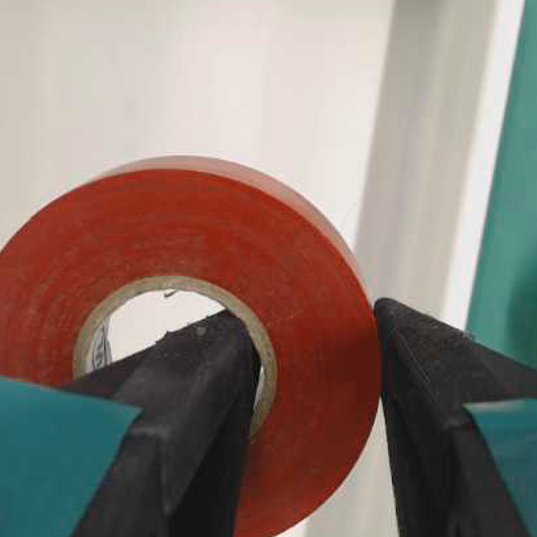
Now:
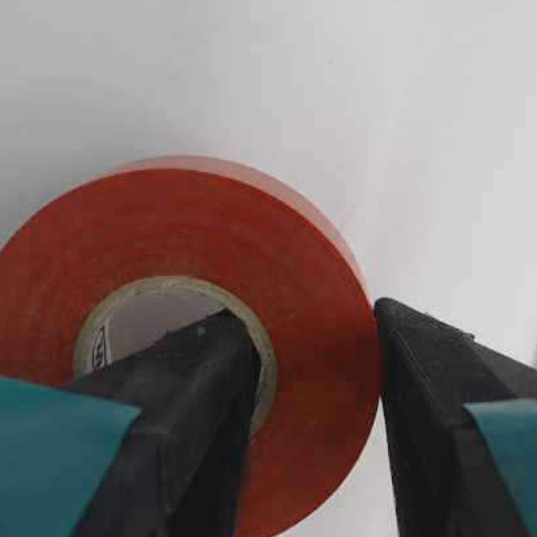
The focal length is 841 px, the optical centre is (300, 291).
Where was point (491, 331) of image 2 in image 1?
hidden
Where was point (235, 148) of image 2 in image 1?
hidden
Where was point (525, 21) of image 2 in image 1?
[319, 98]
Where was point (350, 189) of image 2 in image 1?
hidden
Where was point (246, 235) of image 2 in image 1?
moved
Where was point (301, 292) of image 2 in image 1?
moved
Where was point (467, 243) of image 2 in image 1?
hidden
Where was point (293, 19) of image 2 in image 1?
[193, 107]
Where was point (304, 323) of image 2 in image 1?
moved
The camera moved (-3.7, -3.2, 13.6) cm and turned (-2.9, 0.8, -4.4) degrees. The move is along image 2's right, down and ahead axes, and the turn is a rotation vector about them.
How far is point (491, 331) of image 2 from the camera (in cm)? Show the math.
In image 1: hidden, so can't triangulate
Estimated depth ≈ 18.0 cm
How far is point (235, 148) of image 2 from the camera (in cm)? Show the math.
In image 1: hidden, so can't triangulate
Estimated depth ≈ 17.7 cm
